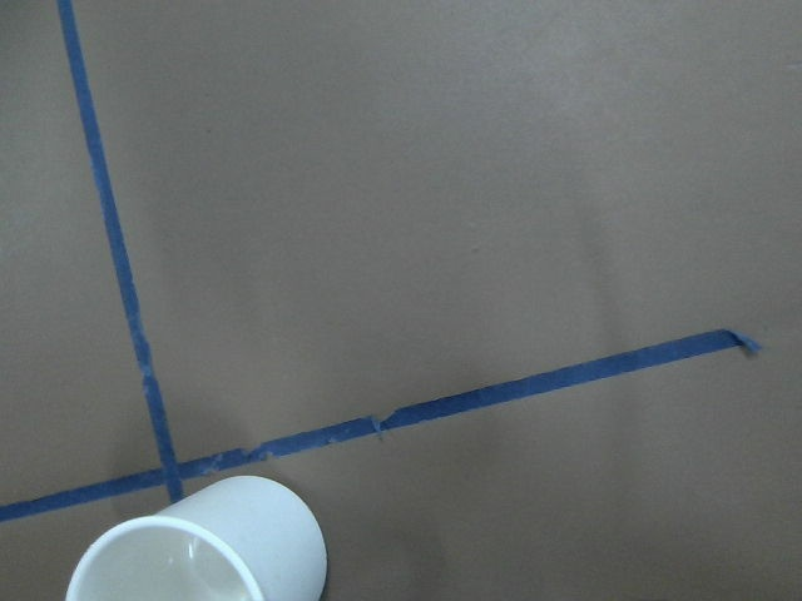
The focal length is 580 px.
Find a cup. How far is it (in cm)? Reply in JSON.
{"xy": [241, 541], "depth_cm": 24.4}
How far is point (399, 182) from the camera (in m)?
0.313
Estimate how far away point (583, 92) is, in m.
0.296
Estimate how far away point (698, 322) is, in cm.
28.2
